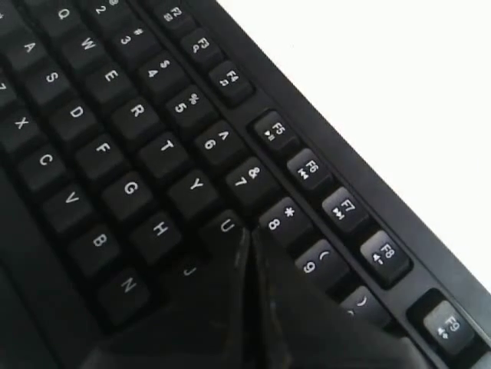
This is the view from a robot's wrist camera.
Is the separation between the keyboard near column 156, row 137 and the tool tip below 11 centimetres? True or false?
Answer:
True
